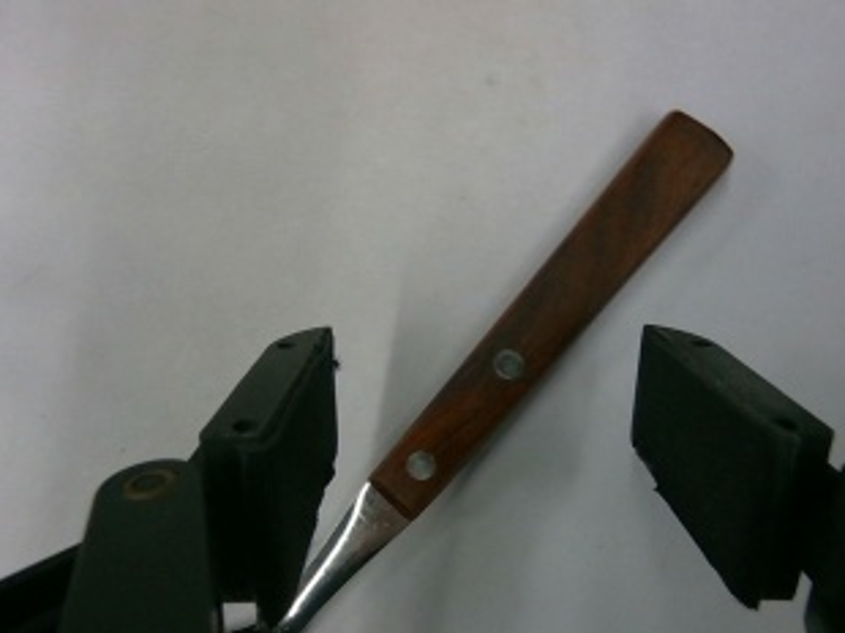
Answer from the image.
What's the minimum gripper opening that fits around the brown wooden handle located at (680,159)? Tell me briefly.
Best guess: 1.4 centimetres.

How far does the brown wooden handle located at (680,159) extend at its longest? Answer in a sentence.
I'd guess 9.7 centimetres.

